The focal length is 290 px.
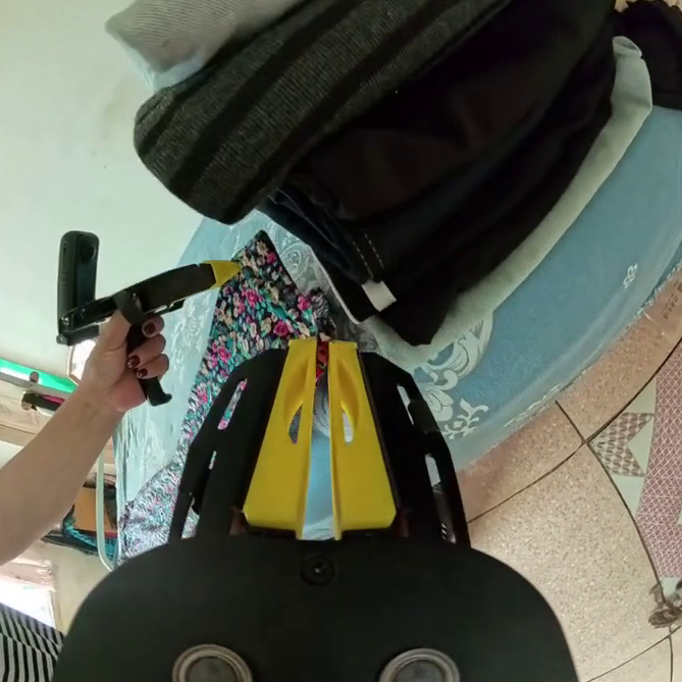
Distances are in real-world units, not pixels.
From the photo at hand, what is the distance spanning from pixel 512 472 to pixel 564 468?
0.486 feet

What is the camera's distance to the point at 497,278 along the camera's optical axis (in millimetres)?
210

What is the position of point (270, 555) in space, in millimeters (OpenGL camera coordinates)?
(-13, -41, -44)

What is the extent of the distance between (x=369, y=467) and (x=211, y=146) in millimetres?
138

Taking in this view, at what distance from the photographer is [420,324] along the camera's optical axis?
0.213 metres

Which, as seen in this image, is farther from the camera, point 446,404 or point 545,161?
point 446,404

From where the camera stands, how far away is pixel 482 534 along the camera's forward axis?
2.143ft

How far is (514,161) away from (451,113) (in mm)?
78

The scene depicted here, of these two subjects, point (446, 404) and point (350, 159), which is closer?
point (350, 159)

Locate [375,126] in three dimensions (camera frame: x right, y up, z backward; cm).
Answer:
(1.9, 10.8, -12.2)

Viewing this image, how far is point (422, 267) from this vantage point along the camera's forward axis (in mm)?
196

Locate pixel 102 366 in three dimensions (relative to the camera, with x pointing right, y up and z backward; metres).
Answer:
(-0.208, -0.020, -0.196)

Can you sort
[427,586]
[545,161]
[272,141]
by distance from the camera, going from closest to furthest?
1. [427,586]
2. [272,141]
3. [545,161]

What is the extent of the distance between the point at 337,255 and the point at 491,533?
0.863 metres

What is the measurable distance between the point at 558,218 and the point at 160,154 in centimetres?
26.6

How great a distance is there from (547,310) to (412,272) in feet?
0.417

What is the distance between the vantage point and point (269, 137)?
0.106 meters

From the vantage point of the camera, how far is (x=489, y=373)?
241mm

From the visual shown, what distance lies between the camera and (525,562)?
1.782 feet

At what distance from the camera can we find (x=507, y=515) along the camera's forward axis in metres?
0.631

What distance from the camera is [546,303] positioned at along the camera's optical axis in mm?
207

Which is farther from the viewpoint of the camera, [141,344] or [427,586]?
[141,344]

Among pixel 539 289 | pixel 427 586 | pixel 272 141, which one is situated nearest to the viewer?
pixel 427 586
